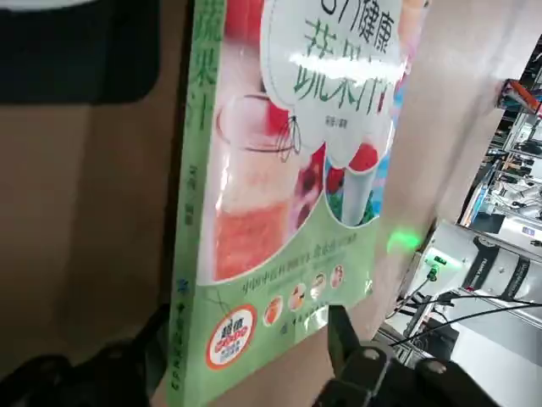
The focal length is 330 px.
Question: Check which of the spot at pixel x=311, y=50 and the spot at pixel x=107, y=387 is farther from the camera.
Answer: spot at pixel x=311, y=50

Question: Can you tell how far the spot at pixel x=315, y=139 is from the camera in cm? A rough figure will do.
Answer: 15

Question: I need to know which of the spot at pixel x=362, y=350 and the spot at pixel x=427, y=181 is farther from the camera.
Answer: spot at pixel x=427, y=181

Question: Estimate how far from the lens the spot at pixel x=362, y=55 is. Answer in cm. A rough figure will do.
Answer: 17

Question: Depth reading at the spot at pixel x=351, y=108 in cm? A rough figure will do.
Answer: 17

